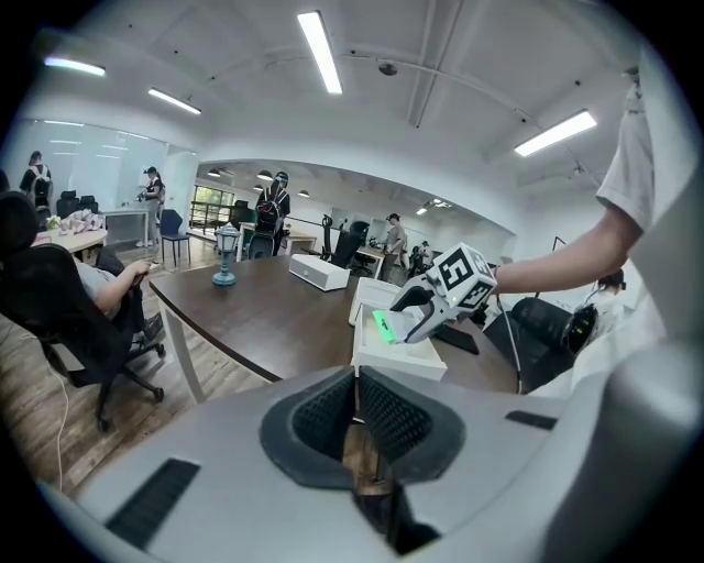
Depth check: which is nearer the camera, the spot at pixel (370,146) or the spot at pixel (309,308)? Answer: the spot at pixel (309,308)
distance from camera to the package at (385,324)? Answer: 30.4 centimeters
Please tell me the depth of the container at (397,355) as seen from the camera. Answer: 26.5 centimeters
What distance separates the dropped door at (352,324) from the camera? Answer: The camera can't see the dropped door from here.
